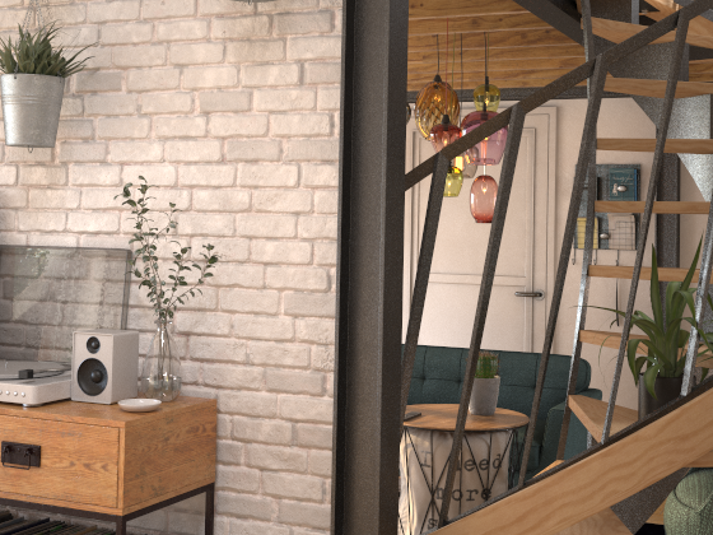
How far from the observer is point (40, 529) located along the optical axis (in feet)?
11.0

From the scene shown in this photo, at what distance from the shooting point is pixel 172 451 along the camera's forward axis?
3.03 m

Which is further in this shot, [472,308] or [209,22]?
[472,308]

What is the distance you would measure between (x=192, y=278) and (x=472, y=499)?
6.96 ft

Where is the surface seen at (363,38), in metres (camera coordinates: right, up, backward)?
(0.02, 0.61, -3.00)

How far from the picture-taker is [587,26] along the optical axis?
408 centimetres

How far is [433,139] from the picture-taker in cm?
510

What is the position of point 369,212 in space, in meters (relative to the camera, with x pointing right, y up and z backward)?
(0.04, 0.15, -3.00)

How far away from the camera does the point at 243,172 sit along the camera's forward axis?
3.21 meters

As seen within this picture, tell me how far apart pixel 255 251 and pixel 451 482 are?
84 centimetres

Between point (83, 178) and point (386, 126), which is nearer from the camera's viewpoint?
point (386, 126)

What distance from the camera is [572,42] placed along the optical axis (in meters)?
5.46

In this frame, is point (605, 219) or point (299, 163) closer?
point (299, 163)

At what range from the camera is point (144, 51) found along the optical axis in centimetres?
334

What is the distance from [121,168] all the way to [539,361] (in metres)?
3.43

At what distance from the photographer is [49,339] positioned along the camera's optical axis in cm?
347

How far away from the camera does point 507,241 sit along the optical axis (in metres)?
7.79

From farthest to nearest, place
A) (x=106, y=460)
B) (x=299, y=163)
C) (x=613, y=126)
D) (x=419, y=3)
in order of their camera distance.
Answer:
1. (x=613, y=126)
2. (x=419, y=3)
3. (x=299, y=163)
4. (x=106, y=460)

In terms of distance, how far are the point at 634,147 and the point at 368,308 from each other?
1501 millimetres

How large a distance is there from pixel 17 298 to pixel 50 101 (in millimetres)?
661

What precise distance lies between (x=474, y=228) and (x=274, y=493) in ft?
16.1

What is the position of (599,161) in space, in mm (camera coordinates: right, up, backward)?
(1628, 713, -7516)

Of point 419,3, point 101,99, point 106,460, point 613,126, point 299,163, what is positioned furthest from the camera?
point 613,126
